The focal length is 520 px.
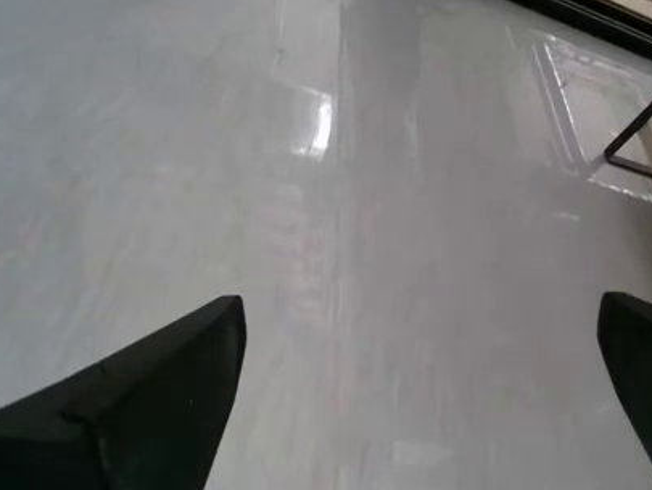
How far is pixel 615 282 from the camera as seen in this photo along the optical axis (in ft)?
1.094

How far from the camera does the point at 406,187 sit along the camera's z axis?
12.77 inches

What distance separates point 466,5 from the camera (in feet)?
1.659

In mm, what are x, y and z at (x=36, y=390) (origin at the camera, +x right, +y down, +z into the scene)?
(-106, 54, 201)

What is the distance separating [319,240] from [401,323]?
2.41 inches

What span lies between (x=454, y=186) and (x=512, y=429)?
0.159 metres

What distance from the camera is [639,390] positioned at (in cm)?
8.8

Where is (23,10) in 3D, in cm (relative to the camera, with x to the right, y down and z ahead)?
(-17.3, -13.5, 31.2)

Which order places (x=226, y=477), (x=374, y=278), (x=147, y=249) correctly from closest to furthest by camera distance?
(x=226, y=477) → (x=147, y=249) → (x=374, y=278)

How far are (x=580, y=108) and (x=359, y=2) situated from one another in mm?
221

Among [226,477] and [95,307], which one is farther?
[95,307]

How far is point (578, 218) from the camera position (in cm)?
36.1

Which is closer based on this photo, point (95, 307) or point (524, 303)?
point (95, 307)

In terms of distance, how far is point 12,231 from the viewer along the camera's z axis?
0.766 feet

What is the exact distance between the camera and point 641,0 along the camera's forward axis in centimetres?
66.6

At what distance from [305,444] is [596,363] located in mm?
181

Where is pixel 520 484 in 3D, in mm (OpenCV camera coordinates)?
(90, 111, 233)

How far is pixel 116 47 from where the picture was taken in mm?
318

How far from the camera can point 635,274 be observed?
13.58 inches

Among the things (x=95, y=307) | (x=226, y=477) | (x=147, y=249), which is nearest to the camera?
(x=226, y=477)

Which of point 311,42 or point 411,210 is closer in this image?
point 411,210

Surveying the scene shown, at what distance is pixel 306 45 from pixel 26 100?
0.186 metres

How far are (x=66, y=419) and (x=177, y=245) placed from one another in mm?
196
